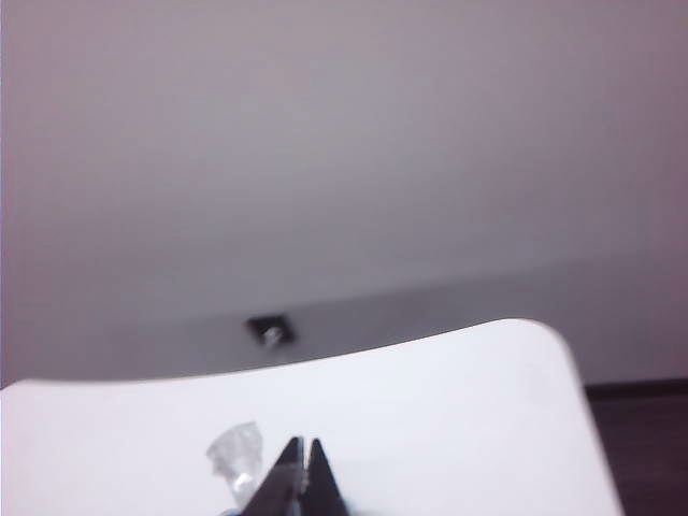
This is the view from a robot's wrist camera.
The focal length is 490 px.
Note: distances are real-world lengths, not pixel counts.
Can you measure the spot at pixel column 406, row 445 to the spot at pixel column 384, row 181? They're about 0.471 metres apart.
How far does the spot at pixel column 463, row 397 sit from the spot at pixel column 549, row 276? I'd say 0.538 metres.
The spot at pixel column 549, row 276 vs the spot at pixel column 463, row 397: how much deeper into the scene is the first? That's about 0.457 metres.
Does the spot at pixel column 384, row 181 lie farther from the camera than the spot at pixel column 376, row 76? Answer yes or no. yes
